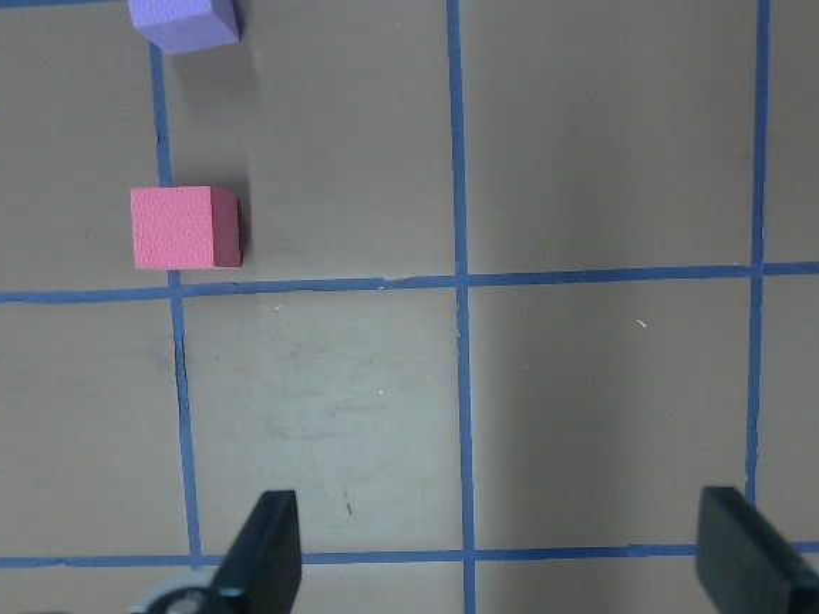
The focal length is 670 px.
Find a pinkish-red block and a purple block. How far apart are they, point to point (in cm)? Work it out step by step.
Pinkish-red block: pixel (184, 226), depth ≈ 48.7 cm
Purple block: pixel (179, 27), depth ≈ 48.2 cm
Gap in the image plane ≈ 14.4 cm
Depth gap = 48.7 - 48.2 = 0.5 cm
Distance = sqrt(gap in the image plane^2 + depth gap^2) = sqrt(14.4^2 + 0.5^2) = 14.4 cm
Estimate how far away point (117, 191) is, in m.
0.544
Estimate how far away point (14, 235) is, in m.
0.551
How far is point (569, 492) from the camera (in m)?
0.566
